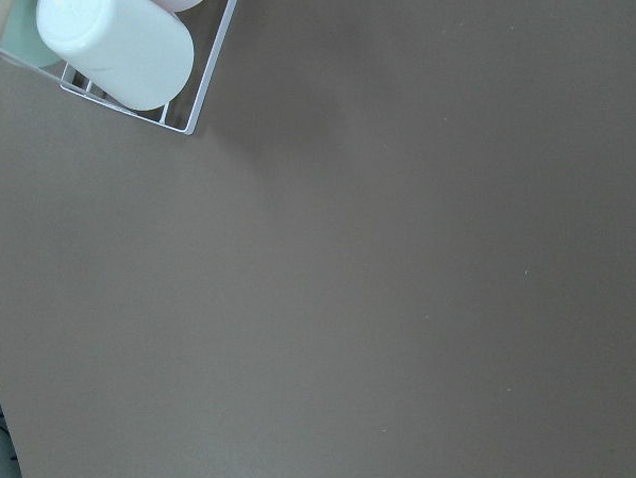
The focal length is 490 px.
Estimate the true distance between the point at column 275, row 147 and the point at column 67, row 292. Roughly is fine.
25 centimeters
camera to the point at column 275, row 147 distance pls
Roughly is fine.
44 centimeters
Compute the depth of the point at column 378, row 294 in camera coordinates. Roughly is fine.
44 centimeters
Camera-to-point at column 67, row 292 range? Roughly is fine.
47 centimeters
